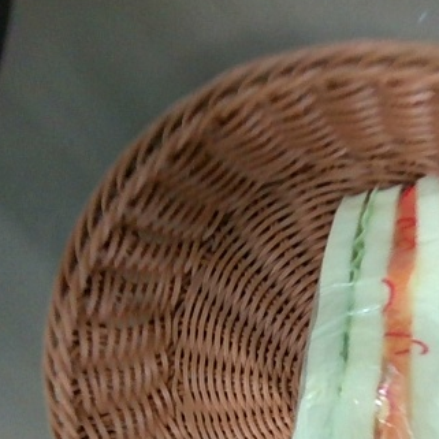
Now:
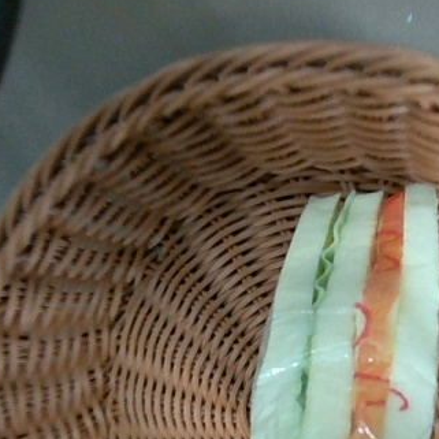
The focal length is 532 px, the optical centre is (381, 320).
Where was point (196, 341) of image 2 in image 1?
[250, 320]
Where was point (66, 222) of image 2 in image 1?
[136, 219]
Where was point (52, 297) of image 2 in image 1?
[124, 288]
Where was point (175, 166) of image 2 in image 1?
[228, 162]
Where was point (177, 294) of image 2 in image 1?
[231, 279]
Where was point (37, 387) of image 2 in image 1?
[115, 371]
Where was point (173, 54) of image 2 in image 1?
[213, 65]
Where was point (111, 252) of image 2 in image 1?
[172, 245]
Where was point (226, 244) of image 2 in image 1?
[272, 230]
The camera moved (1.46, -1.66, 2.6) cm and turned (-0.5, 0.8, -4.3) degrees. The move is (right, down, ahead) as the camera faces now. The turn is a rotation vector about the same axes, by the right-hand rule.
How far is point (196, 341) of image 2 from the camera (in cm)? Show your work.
Match in image 1: (250, 320)
Lens distortion: small
With the camera's turn undone = (250, 320) rotated by (0.5, -0.8, 4.3) degrees = (243, 305)
Parallax in x = 243 − 196 = 47 px
Pixels from centre = 243 − 381 = -138 px
Depth = (focal length × move right − pixels from centre × move ahead) / parallax = (532 × 1.46 − (-138) × 2.6) / 47 = (776.72 − (-358.8)) / 47 = 1135.52 / 47 = 24.2 cm
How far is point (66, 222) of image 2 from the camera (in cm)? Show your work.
Match in image 1: (136, 219)
Lens distortion: small
With the camera's turn undone = (136, 219) rotated by (0.5, -0.8, 4.3) degrees = (135, 195)
Parallax in x = 135 − 66 = 69 px
Pixels from centre = 135 − 381 = -246 px
Depth = (focal length × move right − pixels from centre × move ahead) / parallax = (532 × 1.46 − (-246) × 2.6) / 69 = (776.72 − (-639.6)) / 69 = 1416.32 / 69 = 20.5 cm
